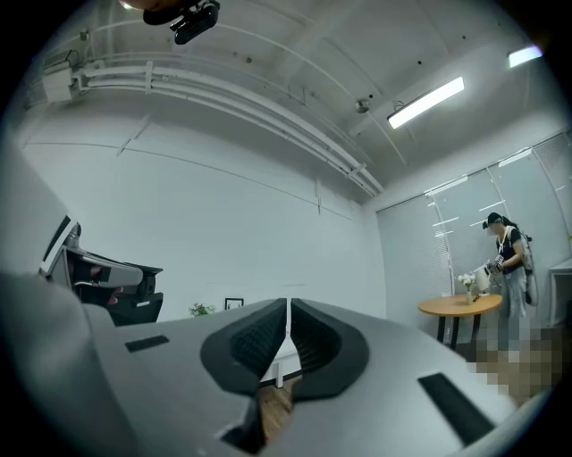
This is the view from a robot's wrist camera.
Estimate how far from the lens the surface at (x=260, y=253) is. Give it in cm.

Approx. 130.3 centimeters.

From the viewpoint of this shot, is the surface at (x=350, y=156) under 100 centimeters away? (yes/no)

No.

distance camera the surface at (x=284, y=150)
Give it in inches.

Approx. 77.3 inches.

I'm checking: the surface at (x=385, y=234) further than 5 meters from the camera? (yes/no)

No.

